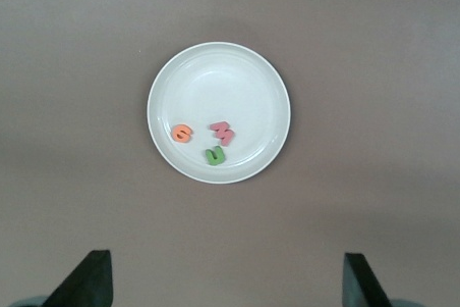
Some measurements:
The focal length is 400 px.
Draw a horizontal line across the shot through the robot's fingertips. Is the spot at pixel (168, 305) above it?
no
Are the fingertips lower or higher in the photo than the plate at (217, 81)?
lower
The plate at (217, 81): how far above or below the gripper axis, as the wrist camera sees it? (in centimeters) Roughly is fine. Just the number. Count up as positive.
7
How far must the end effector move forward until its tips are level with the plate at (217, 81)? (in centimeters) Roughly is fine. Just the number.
40
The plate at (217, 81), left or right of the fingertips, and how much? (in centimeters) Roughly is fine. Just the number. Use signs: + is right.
-4
